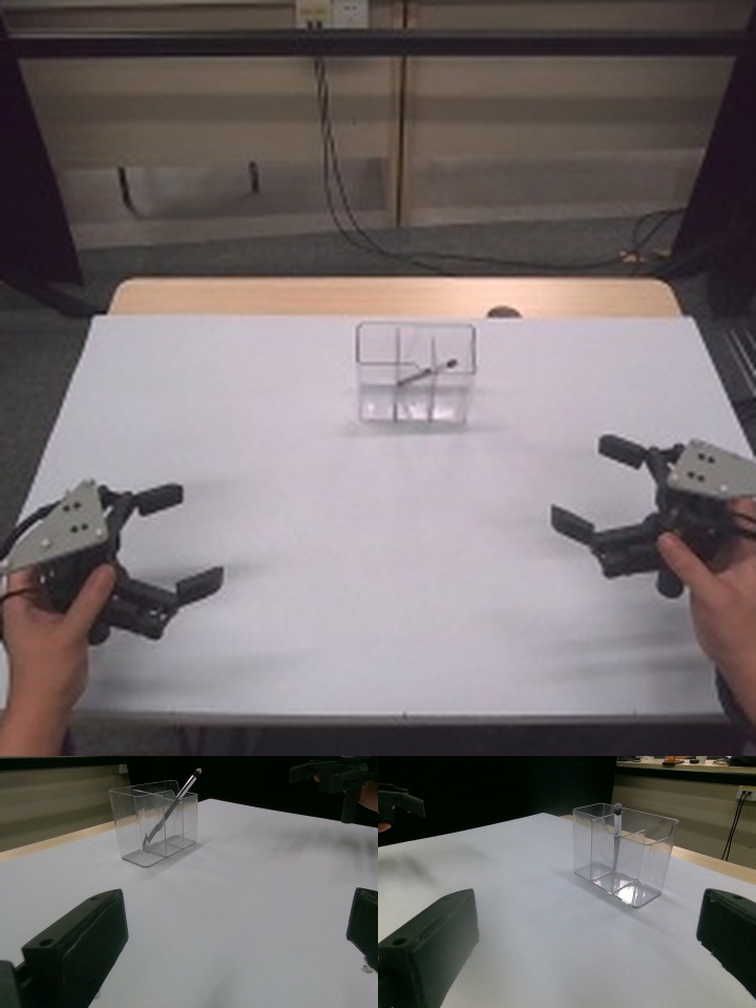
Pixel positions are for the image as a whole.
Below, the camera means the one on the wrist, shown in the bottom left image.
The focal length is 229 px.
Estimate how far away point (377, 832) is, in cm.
53.2
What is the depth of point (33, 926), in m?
0.218
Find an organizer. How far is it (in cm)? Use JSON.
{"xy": [151, 821], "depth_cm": 30.6}
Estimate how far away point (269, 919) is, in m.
0.250
